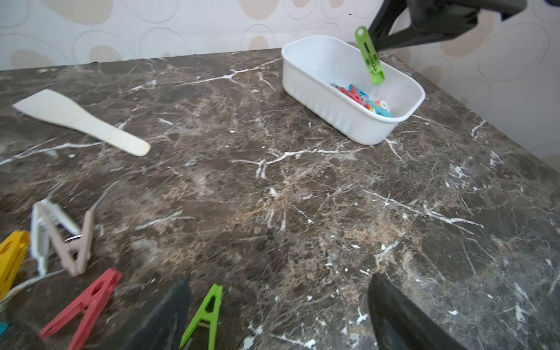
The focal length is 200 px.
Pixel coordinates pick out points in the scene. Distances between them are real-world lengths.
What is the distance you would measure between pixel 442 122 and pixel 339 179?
30.1 centimetres

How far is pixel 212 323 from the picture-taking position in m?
0.17

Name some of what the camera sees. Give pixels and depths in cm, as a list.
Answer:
- green clothespin [371, 59]: 20.9 cm

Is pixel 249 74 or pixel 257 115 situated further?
pixel 249 74

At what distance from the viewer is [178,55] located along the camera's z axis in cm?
45.4

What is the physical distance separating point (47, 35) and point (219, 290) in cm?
51.0

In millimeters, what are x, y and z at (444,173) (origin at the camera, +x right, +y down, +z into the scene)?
(278, -1, 327)

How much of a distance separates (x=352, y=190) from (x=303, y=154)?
0.09 meters

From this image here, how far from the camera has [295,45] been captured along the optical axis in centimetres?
38.0

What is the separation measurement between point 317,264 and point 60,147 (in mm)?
355

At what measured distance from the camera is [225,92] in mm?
370

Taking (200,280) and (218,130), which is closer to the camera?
(200,280)

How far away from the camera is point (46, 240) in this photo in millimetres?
194

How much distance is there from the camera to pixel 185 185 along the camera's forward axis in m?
0.25

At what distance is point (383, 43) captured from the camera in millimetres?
191

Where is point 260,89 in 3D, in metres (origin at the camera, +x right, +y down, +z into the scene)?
(-0.033, -0.157, 0.391)

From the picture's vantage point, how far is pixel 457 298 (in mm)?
219

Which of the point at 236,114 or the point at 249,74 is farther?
the point at 249,74
